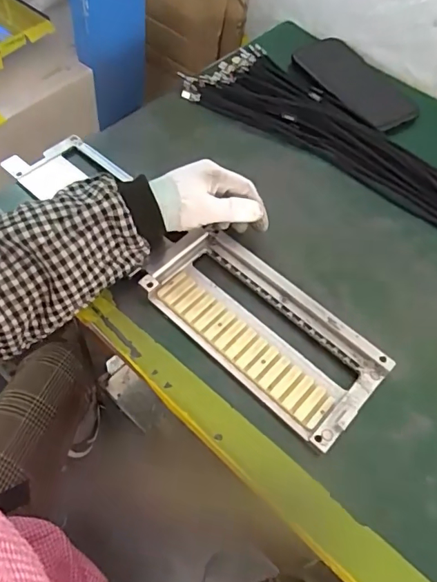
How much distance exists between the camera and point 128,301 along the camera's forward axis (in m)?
0.408

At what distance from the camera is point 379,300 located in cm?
43.9

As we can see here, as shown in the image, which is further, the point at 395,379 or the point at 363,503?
the point at 395,379

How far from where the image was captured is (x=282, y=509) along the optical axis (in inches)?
13.51

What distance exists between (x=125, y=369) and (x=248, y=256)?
17.38 inches

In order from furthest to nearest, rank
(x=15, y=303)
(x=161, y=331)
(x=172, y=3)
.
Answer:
(x=172, y=3) > (x=161, y=331) > (x=15, y=303)

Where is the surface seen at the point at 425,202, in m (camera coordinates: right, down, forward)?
(0.205, -0.090, 0.498)

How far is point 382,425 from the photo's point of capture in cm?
38.1

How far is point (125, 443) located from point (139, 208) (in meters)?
0.715

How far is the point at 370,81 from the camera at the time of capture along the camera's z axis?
0.579m

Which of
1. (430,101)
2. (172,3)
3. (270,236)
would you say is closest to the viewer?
(270,236)

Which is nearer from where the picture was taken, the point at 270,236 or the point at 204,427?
the point at 204,427

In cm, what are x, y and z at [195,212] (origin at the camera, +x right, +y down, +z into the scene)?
(-2.2, -6.7, 40.1)

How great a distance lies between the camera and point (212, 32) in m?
0.690

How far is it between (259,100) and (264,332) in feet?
0.949

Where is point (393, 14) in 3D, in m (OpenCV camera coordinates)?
(0.198, -0.318, 0.559)

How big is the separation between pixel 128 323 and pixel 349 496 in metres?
0.212

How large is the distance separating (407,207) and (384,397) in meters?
0.210

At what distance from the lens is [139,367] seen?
38.2 centimetres

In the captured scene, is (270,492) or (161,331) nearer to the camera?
(270,492)

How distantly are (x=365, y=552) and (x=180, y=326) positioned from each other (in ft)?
0.679

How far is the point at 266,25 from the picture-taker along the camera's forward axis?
650 mm

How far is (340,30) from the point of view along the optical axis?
60.6cm
